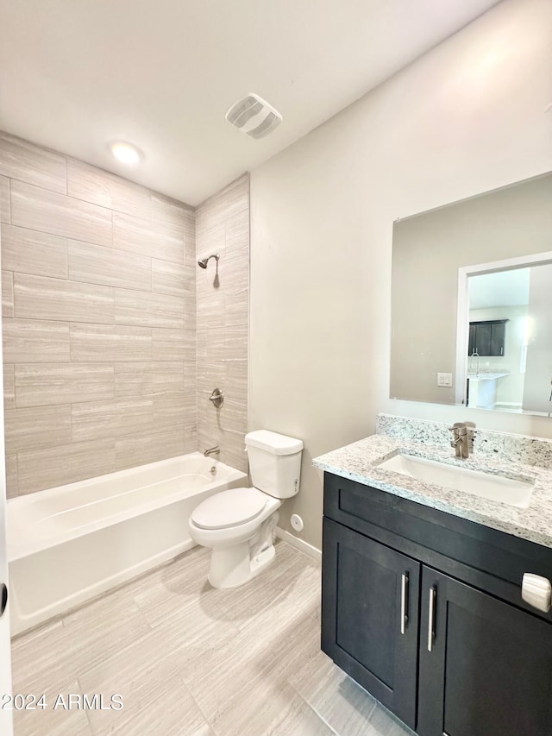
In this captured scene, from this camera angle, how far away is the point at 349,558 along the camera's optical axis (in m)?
1.17

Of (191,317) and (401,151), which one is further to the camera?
(191,317)

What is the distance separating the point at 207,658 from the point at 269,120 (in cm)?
269

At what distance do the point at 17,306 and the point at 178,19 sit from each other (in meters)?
1.79

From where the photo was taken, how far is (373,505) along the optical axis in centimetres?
109

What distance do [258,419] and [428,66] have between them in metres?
2.16

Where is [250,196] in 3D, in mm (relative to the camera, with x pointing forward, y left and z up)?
(2330, 191, 1290)

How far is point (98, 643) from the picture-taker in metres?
1.44

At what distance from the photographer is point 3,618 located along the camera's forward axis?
1.75ft

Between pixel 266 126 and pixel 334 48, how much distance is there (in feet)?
1.55

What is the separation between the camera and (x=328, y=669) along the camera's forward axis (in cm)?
133

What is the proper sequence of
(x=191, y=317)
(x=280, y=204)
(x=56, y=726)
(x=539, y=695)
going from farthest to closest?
(x=191, y=317) > (x=280, y=204) > (x=56, y=726) > (x=539, y=695)

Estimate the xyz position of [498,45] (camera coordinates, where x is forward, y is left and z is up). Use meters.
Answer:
(1.26, -0.90, 1.31)

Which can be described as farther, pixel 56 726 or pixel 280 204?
pixel 280 204

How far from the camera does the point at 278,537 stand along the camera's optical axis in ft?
7.28

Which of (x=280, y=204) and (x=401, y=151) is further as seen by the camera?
(x=280, y=204)

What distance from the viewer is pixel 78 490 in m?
2.22

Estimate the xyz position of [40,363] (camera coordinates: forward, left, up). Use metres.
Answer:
(2.08, 1.58, 0.03)

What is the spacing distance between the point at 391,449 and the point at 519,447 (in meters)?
0.48

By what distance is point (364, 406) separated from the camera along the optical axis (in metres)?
1.72

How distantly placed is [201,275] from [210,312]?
372mm

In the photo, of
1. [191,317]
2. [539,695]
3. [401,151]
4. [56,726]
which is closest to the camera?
[539,695]

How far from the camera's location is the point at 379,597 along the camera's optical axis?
3.55 feet
